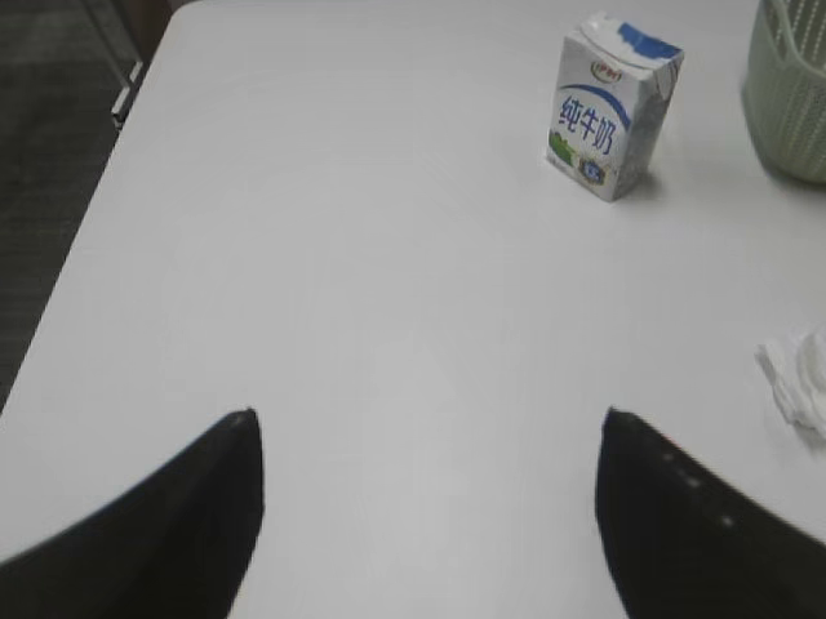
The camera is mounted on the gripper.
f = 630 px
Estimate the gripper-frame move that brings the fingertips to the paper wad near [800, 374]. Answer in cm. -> Go 21.7 cm right, 10.1 cm down and 22.9 cm forward.
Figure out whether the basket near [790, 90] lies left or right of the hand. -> For the basket near [790, 90], it's right.
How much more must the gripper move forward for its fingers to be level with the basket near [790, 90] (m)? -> 0.326 m or so.
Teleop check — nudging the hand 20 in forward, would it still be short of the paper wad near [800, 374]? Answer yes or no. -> No
